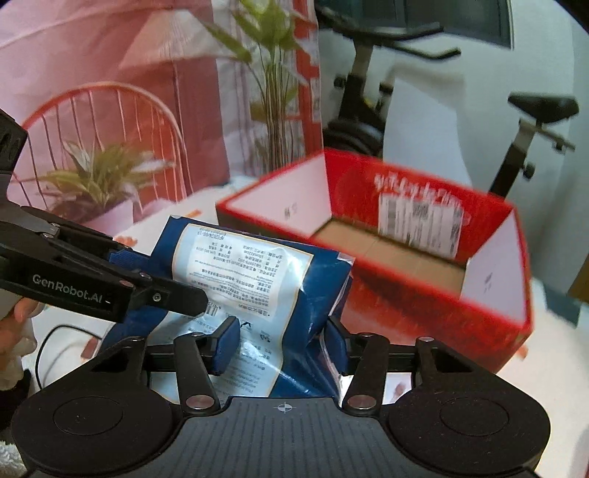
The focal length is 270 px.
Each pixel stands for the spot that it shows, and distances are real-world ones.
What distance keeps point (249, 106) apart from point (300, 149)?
9.60 inches

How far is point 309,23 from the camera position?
0.60 m

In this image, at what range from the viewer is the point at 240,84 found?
1.867ft

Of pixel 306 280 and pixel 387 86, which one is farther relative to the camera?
pixel 387 86

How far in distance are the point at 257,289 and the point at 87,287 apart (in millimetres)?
90

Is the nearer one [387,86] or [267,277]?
[267,277]

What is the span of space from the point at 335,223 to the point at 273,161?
0.39 metres

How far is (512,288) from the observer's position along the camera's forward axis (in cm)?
17.9

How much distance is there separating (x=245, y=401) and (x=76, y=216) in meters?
0.53

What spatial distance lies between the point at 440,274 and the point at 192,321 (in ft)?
1.10

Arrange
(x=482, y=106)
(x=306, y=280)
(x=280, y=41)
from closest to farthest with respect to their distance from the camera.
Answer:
(x=306, y=280)
(x=280, y=41)
(x=482, y=106)

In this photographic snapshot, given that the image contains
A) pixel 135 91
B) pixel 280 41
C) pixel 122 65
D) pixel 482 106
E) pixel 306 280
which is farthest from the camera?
pixel 482 106

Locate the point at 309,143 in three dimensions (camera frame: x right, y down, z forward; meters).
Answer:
(0.088, -0.369, 0.831)

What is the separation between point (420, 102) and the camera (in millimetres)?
759

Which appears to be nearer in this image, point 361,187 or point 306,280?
point 306,280

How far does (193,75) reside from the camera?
0.47 metres

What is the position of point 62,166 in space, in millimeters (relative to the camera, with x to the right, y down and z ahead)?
(-388, -161, 350)

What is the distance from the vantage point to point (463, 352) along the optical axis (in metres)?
0.17

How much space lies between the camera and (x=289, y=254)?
0.495 feet

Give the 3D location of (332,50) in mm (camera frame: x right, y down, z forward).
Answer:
(186, -757, 781)

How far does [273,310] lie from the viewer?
0.15m

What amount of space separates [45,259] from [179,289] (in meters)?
0.08

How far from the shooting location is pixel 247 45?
522mm
